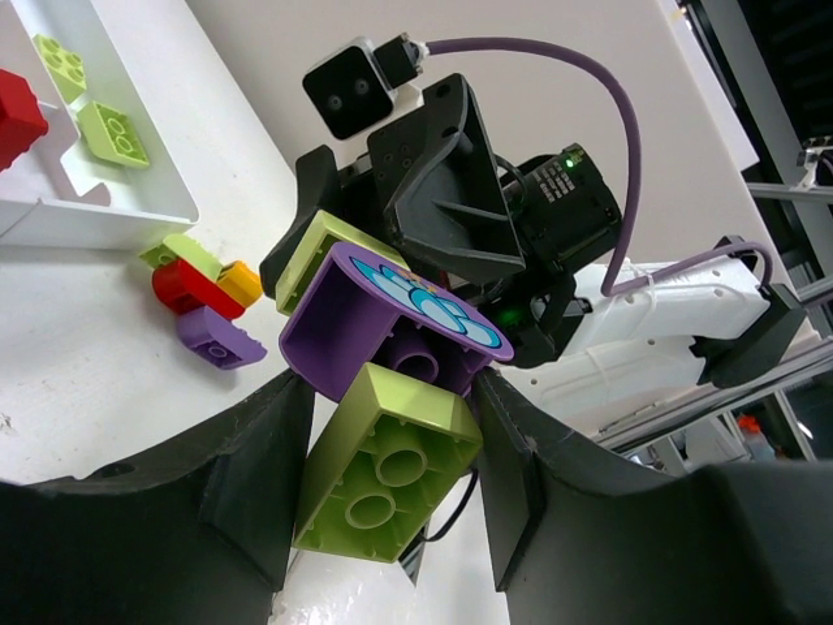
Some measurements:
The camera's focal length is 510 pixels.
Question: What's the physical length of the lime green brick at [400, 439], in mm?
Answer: Roughly 51 mm.

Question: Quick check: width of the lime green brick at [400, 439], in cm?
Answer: Roughly 3.5 cm.

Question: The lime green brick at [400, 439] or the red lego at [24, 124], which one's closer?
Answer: The lime green brick.

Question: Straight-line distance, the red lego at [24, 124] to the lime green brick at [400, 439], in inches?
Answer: Roughly 10.5 in.

